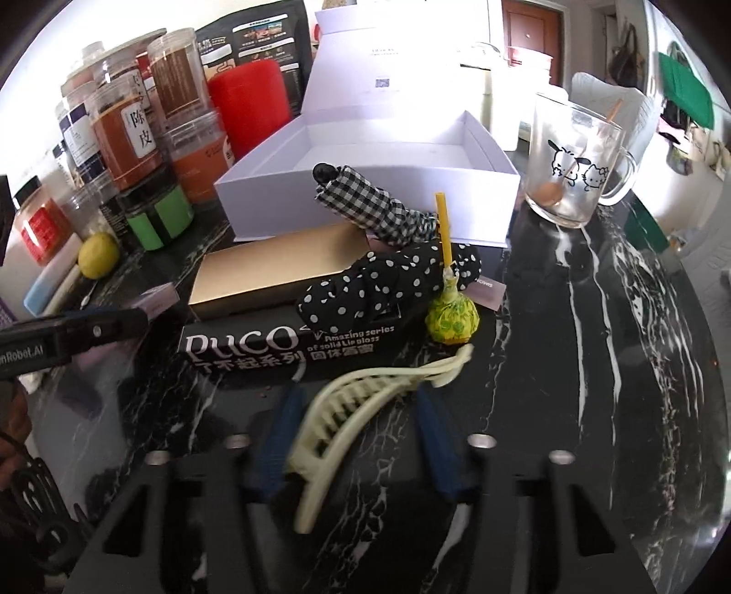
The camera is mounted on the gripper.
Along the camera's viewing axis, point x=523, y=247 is 18 centimeters out.
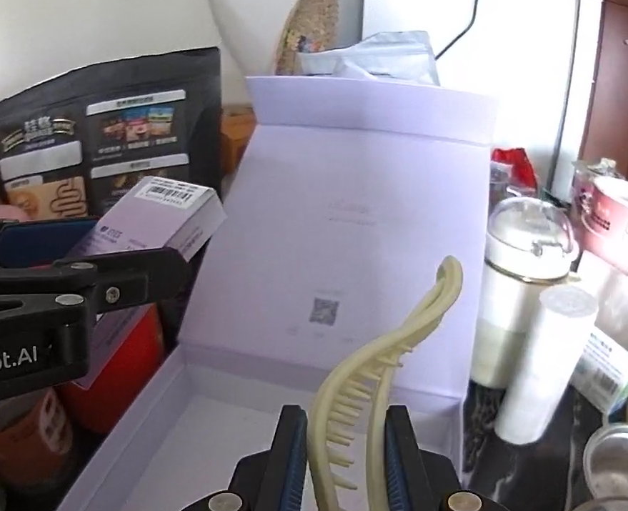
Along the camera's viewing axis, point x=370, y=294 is 32 centimeters out.
